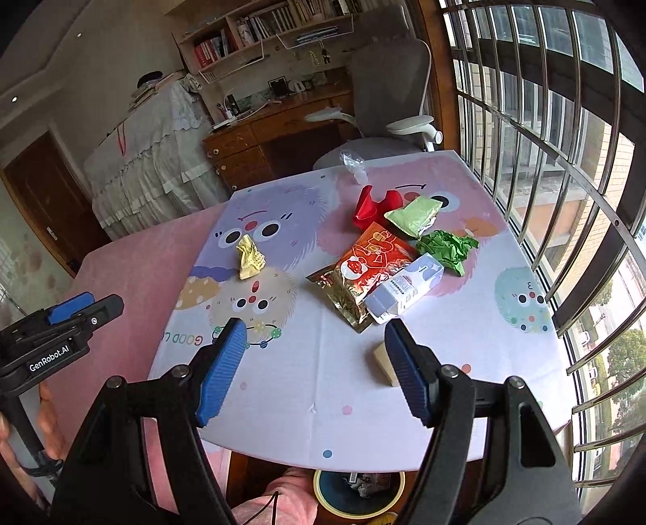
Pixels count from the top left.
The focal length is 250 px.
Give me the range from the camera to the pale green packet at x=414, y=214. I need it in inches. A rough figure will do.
16 inches.
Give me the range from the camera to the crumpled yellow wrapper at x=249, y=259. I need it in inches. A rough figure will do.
18 inches.
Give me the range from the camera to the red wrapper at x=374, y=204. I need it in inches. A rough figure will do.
19 inches.
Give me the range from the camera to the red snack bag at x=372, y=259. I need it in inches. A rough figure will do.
15 inches.
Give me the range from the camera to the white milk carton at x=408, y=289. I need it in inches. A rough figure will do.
12 inches.
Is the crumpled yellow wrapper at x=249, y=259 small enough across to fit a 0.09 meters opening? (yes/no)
Yes.
